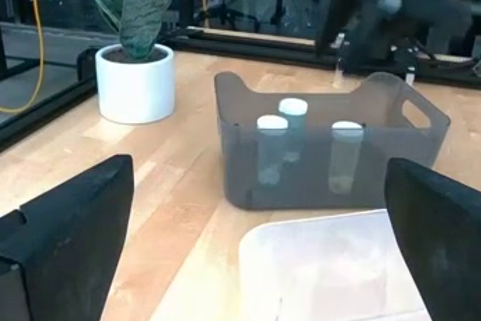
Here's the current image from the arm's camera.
If the white cap at pixel (292,105) is the target, is a rightward correction in the camera view the wrong move? Answer: no
Which word, left or right, makes 'the white cap at pixel (292,105) is not to the ___ of the gripper' true from the camera's view? Answer: left
